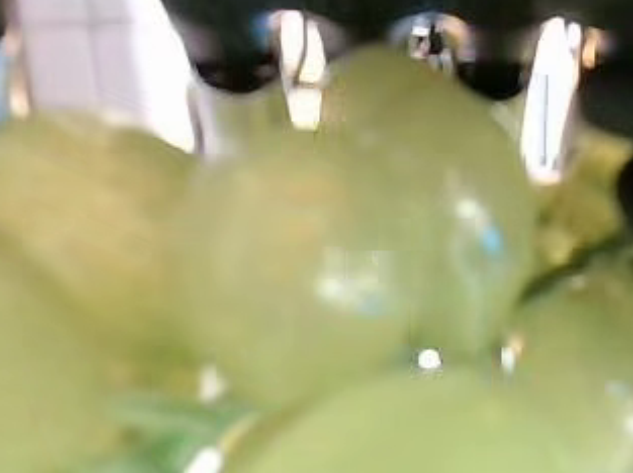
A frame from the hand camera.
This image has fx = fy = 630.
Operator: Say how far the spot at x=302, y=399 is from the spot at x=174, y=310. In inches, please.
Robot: 0.6 inches
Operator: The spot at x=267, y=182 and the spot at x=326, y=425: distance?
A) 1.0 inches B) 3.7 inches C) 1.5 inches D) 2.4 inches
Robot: A) 1.0 inches
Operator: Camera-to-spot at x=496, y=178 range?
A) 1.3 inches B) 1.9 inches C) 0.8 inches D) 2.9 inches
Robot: D) 2.9 inches
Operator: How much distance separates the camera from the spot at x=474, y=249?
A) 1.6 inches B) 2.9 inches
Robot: B) 2.9 inches
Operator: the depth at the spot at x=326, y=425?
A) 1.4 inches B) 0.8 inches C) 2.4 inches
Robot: C) 2.4 inches
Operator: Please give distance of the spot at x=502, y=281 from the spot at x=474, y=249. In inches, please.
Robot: 0.3 inches
